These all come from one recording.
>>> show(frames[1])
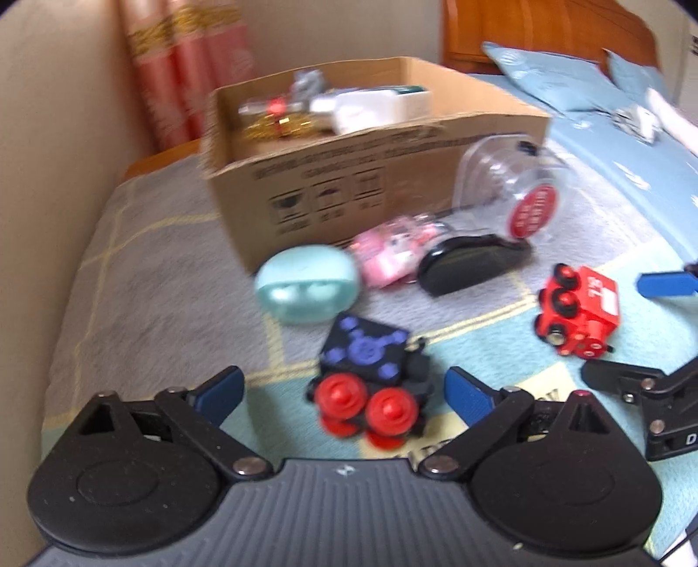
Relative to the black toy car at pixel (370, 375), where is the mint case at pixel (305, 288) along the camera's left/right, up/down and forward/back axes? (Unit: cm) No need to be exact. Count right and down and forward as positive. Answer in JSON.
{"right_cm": -3, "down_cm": -4, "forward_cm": 4}
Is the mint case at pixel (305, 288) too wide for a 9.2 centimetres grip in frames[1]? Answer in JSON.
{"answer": false}
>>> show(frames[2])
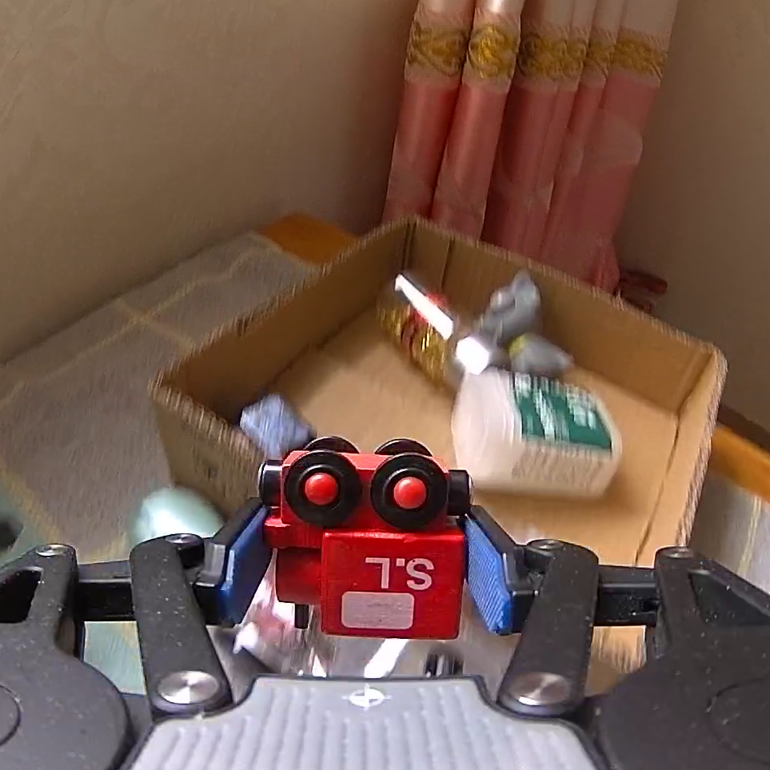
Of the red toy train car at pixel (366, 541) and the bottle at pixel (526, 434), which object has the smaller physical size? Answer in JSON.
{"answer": "red toy train car"}
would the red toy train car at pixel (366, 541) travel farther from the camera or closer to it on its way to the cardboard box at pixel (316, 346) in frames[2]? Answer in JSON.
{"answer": "farther"}
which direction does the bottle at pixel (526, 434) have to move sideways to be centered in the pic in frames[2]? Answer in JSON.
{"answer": "left"}
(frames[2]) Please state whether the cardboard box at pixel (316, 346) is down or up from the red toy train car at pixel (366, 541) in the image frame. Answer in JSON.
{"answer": "up"}
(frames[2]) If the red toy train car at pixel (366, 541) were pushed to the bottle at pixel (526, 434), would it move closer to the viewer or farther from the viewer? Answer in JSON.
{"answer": "farther"}
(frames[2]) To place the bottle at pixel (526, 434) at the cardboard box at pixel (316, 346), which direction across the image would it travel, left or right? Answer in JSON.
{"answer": "left"}
